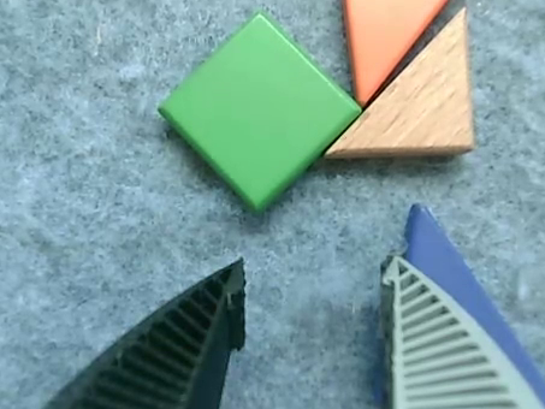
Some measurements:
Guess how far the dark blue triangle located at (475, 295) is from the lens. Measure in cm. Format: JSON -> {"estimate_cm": 12.3}
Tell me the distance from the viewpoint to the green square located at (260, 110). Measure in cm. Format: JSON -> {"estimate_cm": 12.7}
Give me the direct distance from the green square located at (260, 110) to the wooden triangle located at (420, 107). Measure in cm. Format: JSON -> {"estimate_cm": 3.7}
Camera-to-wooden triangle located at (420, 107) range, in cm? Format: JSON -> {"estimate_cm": 12.7}
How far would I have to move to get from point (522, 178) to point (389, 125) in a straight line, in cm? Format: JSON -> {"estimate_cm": 3.7}
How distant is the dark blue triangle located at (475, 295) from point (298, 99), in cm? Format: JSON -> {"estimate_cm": 6.0}
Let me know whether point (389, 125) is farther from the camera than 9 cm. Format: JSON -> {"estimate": true}
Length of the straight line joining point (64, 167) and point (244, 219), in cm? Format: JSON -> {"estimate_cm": 4.7}
